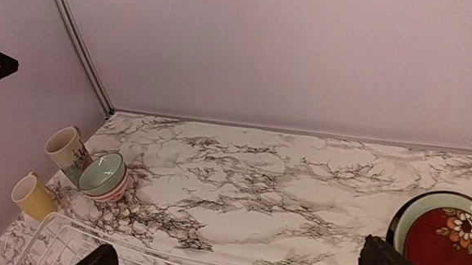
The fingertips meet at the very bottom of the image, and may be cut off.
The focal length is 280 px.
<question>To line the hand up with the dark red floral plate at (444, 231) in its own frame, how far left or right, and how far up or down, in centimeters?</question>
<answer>Move the gripper 31.9 centimetres to the right and 20.8 centimetres down.</answer>
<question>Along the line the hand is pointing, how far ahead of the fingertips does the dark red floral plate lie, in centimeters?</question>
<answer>15.5 centimetres in the pointing direction.</answer>
